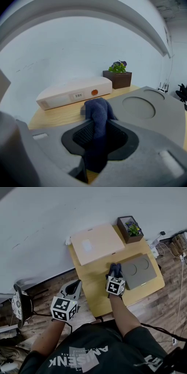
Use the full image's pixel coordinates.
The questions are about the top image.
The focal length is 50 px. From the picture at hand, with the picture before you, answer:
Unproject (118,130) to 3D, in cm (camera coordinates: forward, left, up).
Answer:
(6.6, -3.4, -5.3)

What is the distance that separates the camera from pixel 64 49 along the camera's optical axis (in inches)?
12.34

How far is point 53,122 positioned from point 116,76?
0.338 m

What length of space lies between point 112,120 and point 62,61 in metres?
0.455

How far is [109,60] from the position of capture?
1.376 ft

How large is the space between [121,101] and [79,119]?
12.7 centimetres

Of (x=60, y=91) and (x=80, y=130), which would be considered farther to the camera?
(x=60, y=91)

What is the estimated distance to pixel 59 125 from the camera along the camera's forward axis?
0.455ft

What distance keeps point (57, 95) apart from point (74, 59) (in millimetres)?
307

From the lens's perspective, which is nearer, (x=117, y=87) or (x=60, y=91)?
(x=60, y=91)

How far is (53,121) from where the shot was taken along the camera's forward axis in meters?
0.149

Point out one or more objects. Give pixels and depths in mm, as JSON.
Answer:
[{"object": "small plant", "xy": [117, 79], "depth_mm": 285}, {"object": "flat beige box", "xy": [73, 94], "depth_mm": 204}, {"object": "dark blue cloth", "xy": [97, 109], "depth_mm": 100}]

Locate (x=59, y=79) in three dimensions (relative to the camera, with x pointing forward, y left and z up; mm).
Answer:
(385, 259, 106)

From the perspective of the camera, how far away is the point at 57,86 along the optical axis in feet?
0.832

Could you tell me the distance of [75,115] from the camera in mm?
171

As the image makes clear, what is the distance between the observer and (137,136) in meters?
0.042

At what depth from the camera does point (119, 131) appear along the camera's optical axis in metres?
0.063

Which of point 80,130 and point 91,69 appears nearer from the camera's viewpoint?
point 80,130
